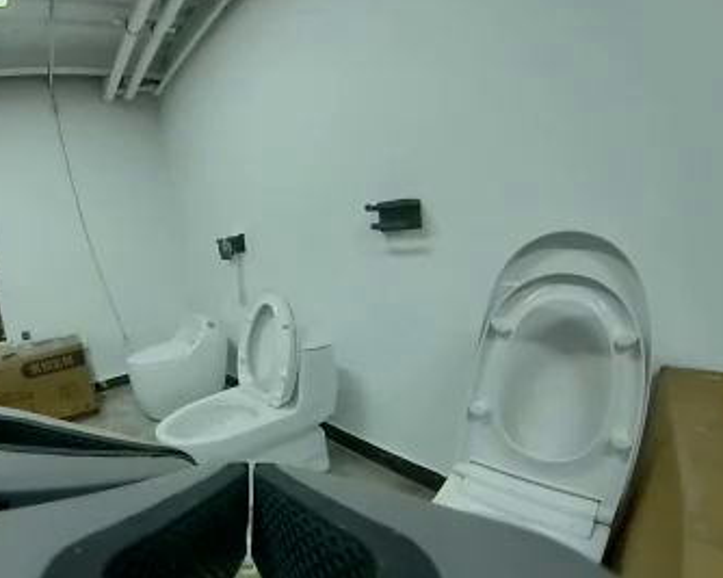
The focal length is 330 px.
**Tell me the distance from the viewpoint to the toilet seat at (505, 375).
1) 0.7 m
2) 0.4 m
3) 1.3 m**
1

**Now find how far the toilet seat at (505, 375) is from the spot at pixel (505, 135).
1) 0.4 m
2) 0.7 m**
2

**The spot at pixel (505, 135) — depth?
1) 0.2 m
2) 0.5 m
3) 2.0 m
4) 0.9 m**
4

**Of the spot at pixel (161, 319) and the spot at pixel (349, 137), which lies nearer to the camera?
1) the spot at pixel (349, 137)
2) the spot at pixel (161, 319)**
1

**need distance the spot at pixel (9, 117) to the spot at pixel (286, 44)
1) 4.6 m
2) 2.3 m**
2

